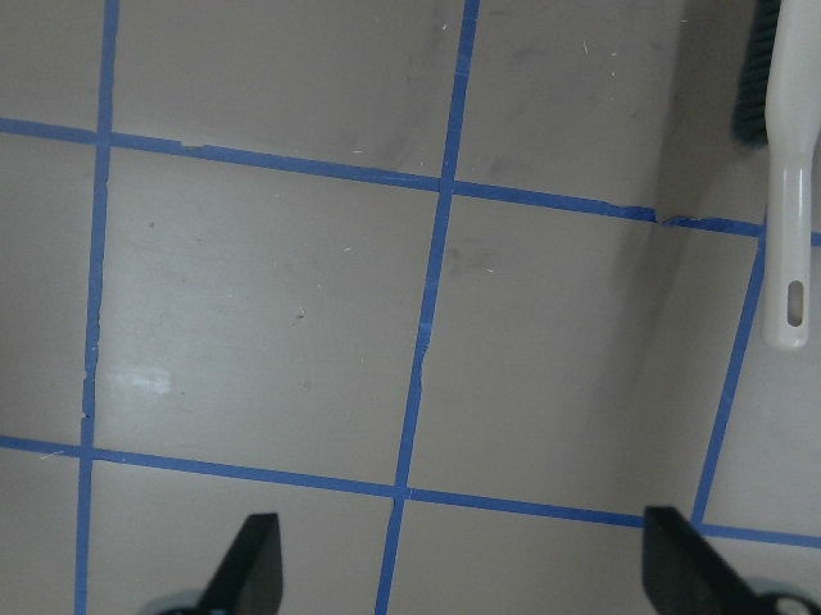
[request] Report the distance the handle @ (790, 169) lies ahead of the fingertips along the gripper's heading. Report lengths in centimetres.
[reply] Approximately 22.0 cm.
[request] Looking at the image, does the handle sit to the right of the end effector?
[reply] Yes
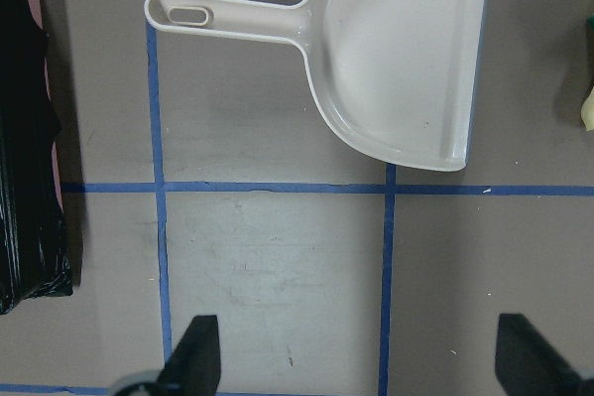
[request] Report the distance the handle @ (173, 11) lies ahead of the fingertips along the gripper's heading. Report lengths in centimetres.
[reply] Approximately 23.1 cm.
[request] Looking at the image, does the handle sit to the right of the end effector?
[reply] No
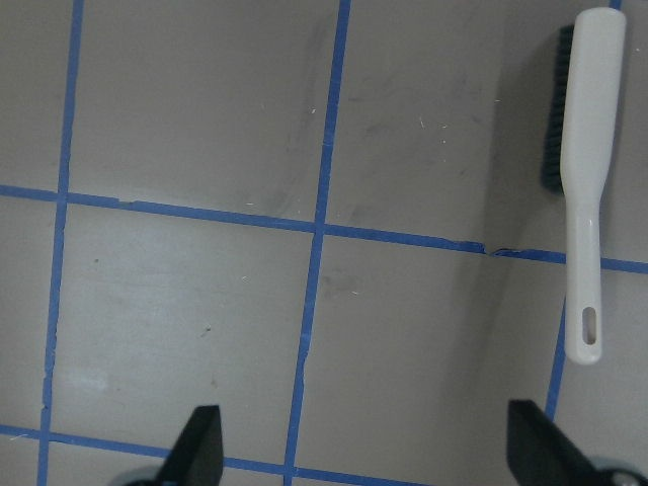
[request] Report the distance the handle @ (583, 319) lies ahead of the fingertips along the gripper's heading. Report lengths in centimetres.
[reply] Approximately 19.1 cm.
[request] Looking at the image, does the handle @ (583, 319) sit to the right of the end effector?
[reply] Yes
